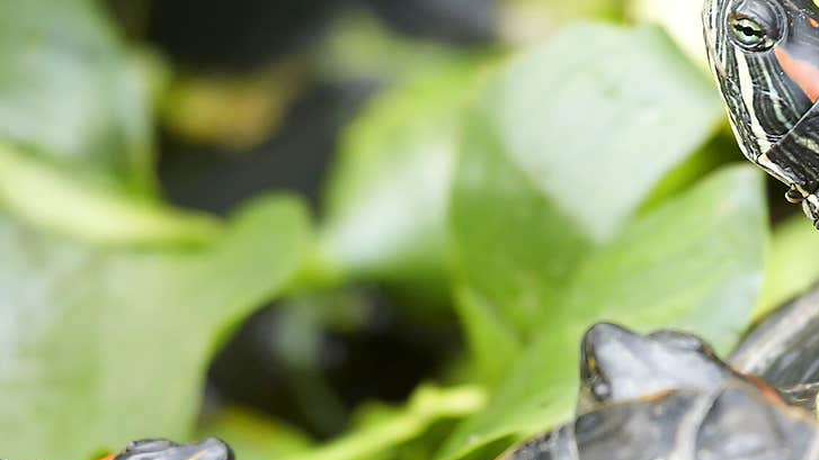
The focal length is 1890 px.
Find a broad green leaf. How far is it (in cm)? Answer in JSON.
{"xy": [566, 160], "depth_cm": 44.9}
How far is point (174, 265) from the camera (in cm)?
49.0
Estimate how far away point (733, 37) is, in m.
0.398
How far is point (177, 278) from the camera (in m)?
0.485
